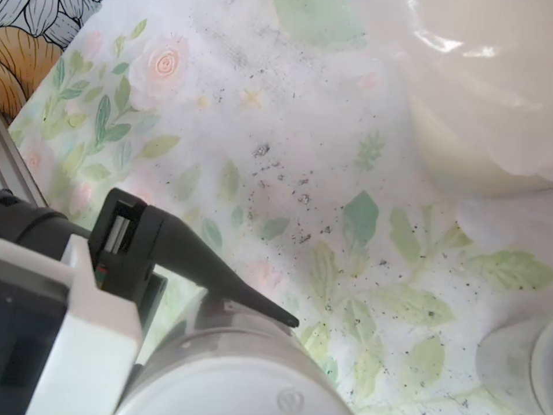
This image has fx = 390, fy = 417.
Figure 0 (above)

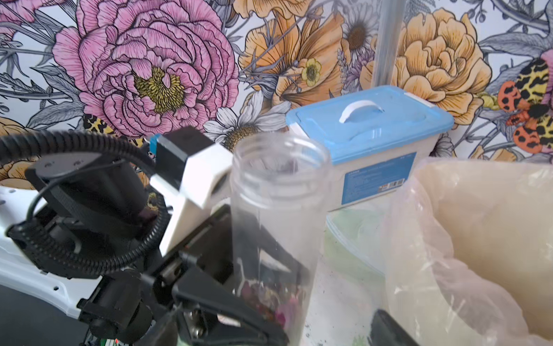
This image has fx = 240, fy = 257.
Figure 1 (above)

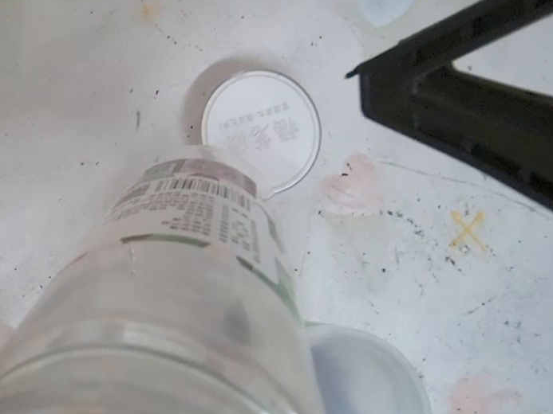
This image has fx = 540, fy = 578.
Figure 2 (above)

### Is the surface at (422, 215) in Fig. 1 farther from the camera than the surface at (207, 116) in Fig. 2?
No

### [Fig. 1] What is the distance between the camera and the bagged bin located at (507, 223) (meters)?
About 0.309 m

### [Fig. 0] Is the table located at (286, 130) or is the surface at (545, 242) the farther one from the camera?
The table located at (286, 130)

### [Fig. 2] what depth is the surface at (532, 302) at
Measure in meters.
About 0.340 m

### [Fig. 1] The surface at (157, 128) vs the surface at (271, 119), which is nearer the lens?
The surface at (157, 128)

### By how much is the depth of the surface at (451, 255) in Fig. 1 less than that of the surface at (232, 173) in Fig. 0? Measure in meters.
0.210 m

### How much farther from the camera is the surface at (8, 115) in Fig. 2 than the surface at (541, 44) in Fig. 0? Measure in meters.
0.146 m

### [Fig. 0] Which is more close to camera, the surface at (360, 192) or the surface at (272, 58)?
The surface at (360, 192)

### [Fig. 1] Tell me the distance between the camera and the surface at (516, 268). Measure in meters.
About 0.320 m

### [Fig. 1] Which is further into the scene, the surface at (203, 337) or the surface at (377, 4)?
The surface at (377, 4)

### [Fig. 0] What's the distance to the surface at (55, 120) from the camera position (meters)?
About 0.529 m

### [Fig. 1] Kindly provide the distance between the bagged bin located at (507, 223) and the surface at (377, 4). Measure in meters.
About 0.541 m

